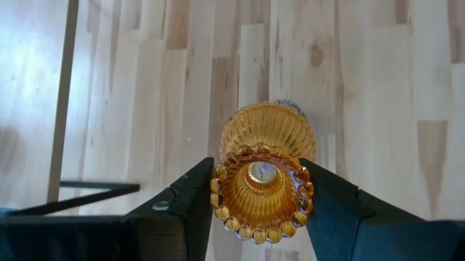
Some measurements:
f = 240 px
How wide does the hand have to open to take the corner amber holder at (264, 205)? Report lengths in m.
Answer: 0.036 m
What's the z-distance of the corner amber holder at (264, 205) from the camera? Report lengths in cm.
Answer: 9.1 cm
